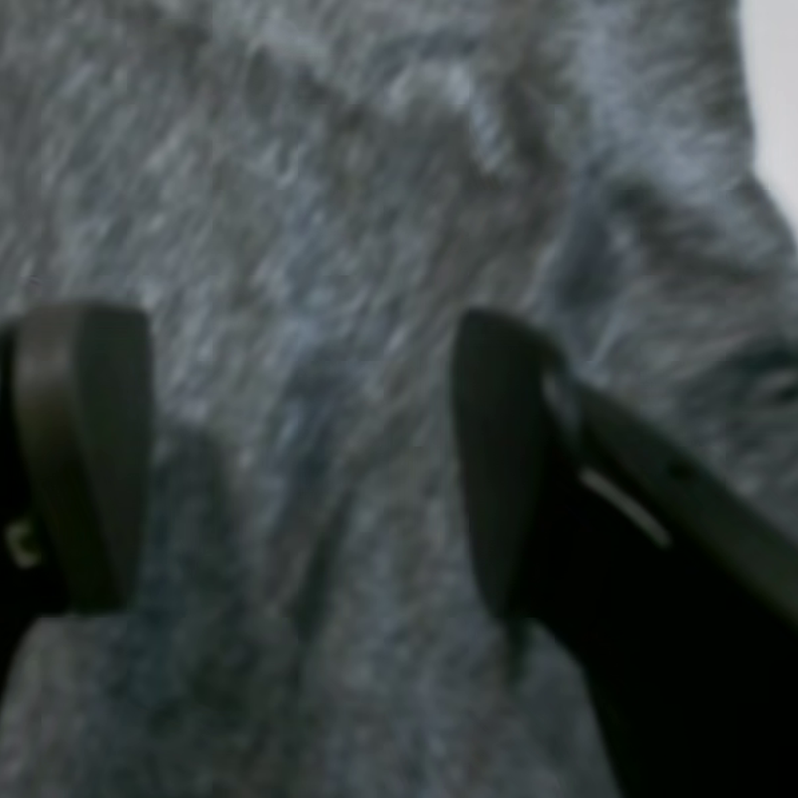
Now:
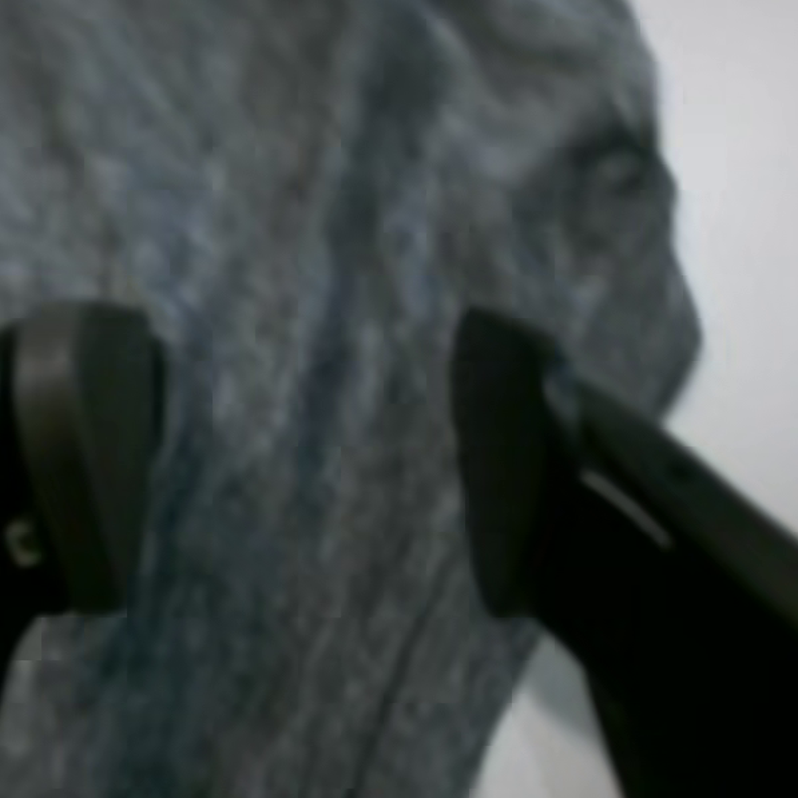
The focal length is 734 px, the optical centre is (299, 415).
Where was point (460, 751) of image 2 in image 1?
moved
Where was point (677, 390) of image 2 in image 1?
hidden
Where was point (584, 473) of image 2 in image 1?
on the gripper
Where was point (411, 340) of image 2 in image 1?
moved
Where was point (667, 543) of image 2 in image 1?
on the gripper
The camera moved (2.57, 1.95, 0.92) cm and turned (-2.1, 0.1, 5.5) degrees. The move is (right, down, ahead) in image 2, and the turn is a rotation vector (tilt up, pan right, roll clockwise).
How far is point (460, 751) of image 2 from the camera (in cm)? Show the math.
In image 1: it moved, so can't triangulate
Depth ≈ 10.2 cm
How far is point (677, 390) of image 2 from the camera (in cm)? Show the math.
In image 1: hidden, so can't triangulate
Depth ≈ 11.3 cm
